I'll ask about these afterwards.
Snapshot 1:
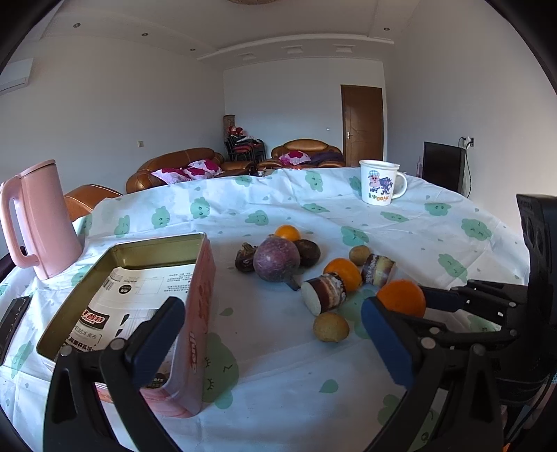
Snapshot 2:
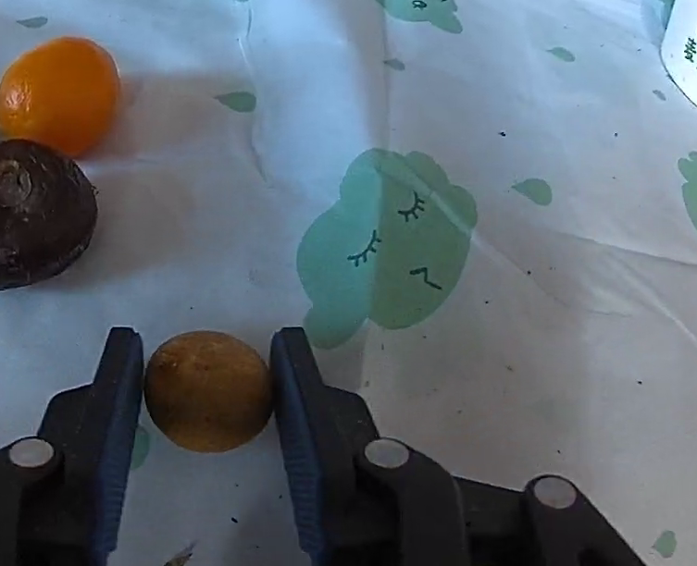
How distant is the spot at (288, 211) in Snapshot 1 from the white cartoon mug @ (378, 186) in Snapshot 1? Roughly 219 mm
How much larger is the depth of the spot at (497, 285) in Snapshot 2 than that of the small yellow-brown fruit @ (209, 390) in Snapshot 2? Roughly 49 mm
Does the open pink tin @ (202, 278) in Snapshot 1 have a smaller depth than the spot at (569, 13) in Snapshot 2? Yes
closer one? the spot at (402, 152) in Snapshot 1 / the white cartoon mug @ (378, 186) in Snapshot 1 The white cartoon mug @ (378, 186) in Snapshot 1
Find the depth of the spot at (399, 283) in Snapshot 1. Roughly 152 mm
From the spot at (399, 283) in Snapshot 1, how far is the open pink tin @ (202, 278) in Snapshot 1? Roughly 176 mm
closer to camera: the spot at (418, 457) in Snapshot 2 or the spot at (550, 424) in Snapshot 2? The spot at (418, 457) in Snapshot 2
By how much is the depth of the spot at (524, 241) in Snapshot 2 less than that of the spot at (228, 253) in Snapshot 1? 131 mm
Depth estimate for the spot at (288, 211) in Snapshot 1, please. Roughly 403 mm
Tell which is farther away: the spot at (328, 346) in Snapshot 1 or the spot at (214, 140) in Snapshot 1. The spot at (214, 140) in Snapshot 1
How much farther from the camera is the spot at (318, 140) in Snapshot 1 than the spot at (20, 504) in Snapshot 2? 3926 mm
